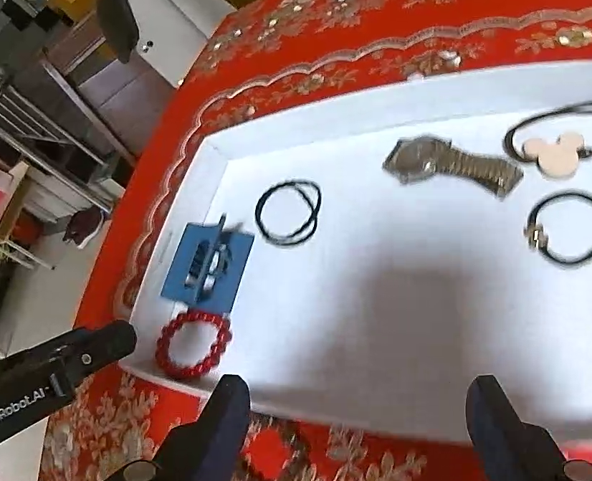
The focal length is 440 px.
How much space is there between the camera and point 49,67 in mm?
948

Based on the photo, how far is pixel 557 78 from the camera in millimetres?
220

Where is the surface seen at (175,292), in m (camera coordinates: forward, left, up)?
(0.306, 0.086, -0.036)

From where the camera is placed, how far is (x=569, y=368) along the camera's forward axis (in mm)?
166

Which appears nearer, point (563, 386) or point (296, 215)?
point (563, 386)

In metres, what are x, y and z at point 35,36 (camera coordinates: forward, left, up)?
(2.820, 2.121, 1.636)

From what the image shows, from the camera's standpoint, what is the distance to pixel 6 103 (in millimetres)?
1769

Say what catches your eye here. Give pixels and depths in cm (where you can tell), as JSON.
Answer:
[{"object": "blue hair clip", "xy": [207, 262], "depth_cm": 29.7}, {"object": "red bead bracelet", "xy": [193, 337]}, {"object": "metal watch", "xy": [451, 165], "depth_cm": 24.3}, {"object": "black hair tie", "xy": [570, 229]}, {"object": "mouse-shaped charm", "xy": [558, 143], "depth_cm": 22.1}]

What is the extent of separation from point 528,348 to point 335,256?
0.428ft

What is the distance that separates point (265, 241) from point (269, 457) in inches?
5.88

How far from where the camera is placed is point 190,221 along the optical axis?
0.363 metres

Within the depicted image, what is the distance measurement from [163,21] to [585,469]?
982mm

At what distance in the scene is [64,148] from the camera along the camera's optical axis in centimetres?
215.4

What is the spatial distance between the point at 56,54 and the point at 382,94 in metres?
0.990

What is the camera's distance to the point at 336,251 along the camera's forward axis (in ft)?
0.903

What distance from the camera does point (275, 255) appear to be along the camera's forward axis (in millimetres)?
304

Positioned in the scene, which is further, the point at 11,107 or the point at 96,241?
the point at 96,241

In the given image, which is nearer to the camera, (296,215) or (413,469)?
(413,469)
